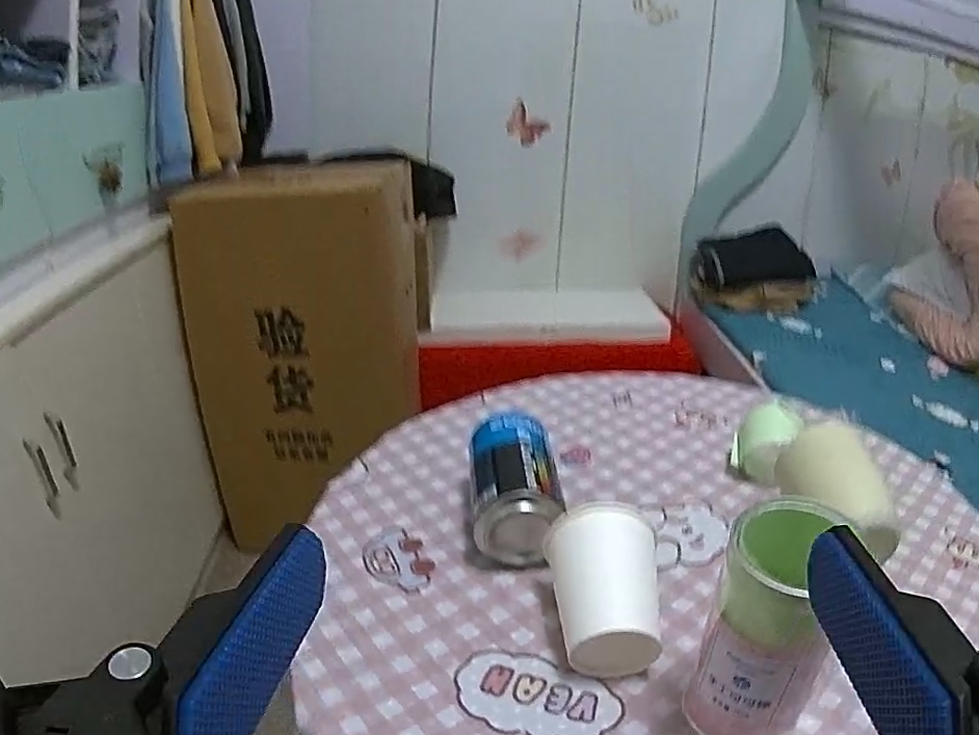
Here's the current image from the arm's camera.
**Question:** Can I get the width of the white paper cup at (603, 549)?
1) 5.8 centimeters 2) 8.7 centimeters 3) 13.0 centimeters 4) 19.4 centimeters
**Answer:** 1

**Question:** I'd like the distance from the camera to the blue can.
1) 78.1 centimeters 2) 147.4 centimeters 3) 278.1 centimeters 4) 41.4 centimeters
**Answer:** 4

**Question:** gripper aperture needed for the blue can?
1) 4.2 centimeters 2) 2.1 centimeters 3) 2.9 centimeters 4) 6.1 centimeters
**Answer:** 4

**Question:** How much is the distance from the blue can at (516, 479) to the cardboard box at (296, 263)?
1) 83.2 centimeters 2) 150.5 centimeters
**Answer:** 1

